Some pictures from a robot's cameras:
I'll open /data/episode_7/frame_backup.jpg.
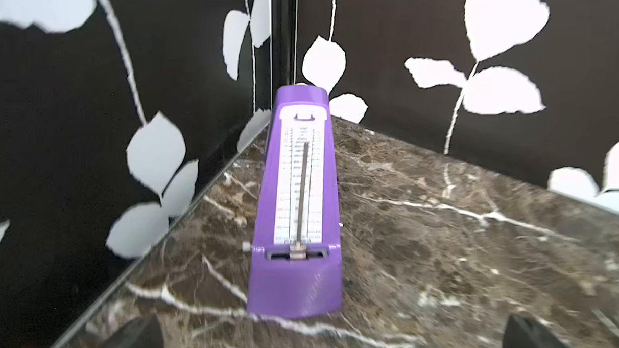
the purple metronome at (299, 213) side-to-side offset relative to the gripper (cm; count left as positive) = +3
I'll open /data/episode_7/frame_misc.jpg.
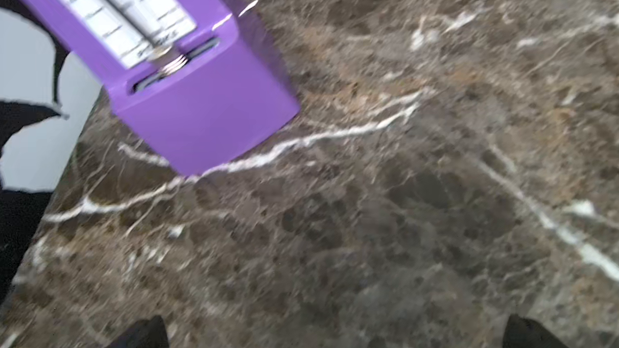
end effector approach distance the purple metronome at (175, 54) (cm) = 13
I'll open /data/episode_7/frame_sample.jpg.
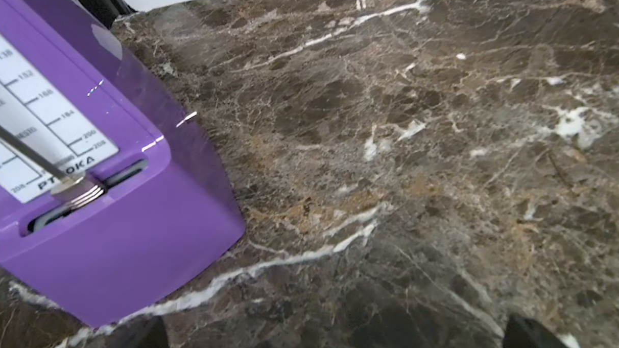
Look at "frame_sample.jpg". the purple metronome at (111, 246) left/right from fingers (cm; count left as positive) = +11
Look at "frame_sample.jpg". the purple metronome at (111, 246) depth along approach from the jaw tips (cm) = 6
